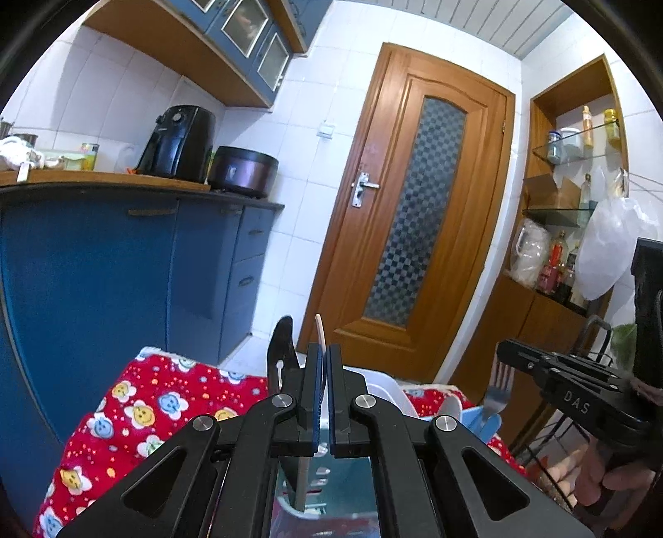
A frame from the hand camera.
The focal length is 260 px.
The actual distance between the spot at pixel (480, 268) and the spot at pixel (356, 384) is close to 1.414 m.
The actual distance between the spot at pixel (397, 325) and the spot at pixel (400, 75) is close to 1.421 m.
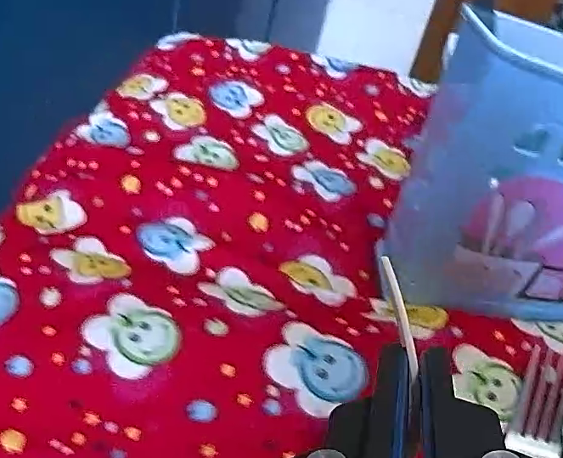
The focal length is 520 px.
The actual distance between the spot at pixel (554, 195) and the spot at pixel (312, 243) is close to 0.131 m.
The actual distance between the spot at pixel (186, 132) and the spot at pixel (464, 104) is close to 0.205 m.
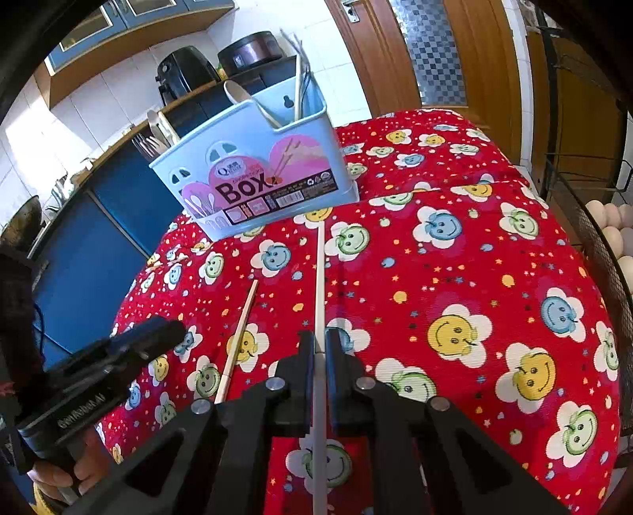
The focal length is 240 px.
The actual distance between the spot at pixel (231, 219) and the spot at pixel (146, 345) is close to 0.170 m.
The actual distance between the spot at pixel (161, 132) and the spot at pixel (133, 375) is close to 0.273 m.
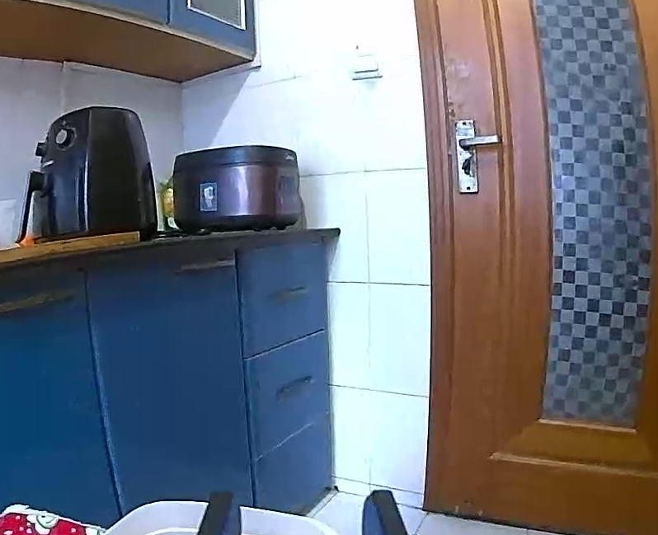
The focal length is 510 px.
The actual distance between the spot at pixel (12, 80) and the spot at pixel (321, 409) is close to 1.226 m.
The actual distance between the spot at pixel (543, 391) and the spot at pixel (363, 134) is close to 0.802 m.
